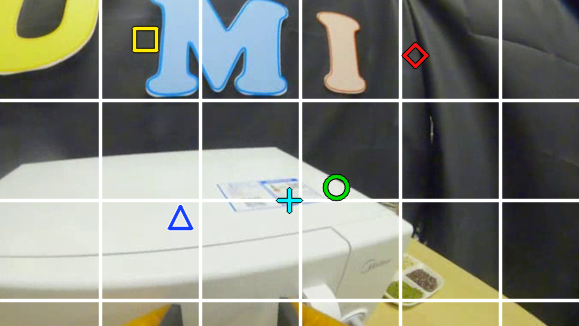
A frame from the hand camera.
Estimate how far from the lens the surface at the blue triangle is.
Approximately 196 millimetres
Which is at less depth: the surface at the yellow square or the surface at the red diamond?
The surface at the yellow square
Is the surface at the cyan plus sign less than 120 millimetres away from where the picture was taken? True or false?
False
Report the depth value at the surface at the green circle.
Approximately 308 millimetres
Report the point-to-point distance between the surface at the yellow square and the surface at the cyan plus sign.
Approximately 511 millimetres
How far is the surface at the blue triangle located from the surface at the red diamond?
Approximately 1128 millimetres
